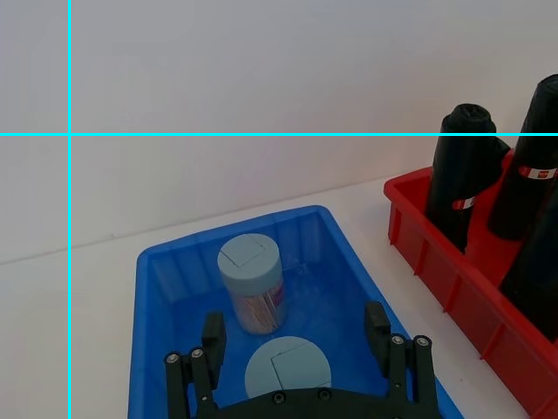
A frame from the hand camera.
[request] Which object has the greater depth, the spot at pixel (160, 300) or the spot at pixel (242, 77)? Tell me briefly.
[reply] The spot at pixel (242, 77) is the more distant one.
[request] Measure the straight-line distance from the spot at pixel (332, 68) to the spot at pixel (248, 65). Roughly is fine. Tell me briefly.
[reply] Around 90 millimetres.
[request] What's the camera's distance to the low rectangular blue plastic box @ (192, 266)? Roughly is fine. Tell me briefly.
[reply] Around 310 millimetres.
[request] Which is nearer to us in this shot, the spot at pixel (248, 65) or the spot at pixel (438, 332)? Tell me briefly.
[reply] I'd say the spot at pixel (438, 332).
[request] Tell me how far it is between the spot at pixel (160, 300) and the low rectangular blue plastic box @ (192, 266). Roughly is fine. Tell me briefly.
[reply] Around 39 millimetres.
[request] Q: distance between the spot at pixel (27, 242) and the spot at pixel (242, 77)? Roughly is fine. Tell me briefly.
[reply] Around 308 millimetres, point to point.
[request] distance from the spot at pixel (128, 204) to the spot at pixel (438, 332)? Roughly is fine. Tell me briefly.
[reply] Roughly 346 millimetres.
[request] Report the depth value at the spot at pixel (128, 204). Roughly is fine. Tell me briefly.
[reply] Somewhere near 397 millimetres.
